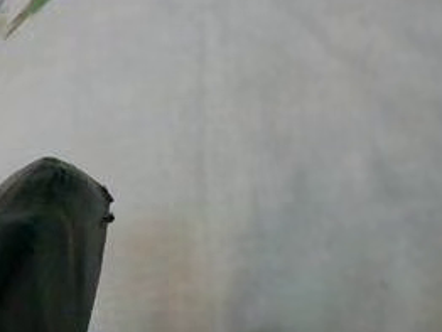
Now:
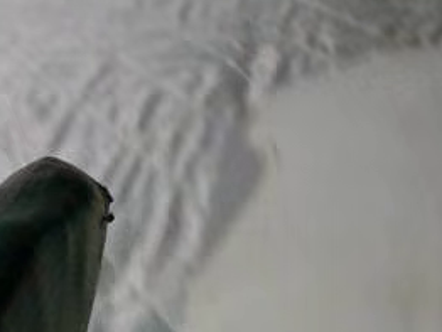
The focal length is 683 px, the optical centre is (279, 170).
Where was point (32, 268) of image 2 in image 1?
on the gripper
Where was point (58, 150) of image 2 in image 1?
out of view
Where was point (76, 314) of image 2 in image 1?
on the gripper
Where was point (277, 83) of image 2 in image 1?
out of view
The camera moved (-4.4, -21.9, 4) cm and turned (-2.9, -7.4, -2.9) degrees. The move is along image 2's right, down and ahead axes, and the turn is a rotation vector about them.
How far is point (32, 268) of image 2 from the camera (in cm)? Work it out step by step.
Match in image 1: it moves with the camera, so can't triangulate
Depth by eye ≈ 7.2 cm
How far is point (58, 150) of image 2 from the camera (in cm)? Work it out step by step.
Match in image 1: out of view, so can't triangulate
Depth by eye ≈ 67.5 cm
